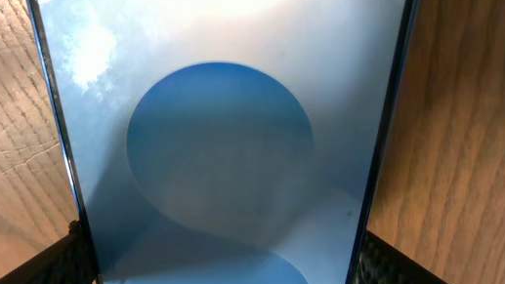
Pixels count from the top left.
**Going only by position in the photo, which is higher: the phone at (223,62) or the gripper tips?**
The phone at (223,62) is higher in the photo.

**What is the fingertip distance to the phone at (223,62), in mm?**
56 millimeters from the fingertips.

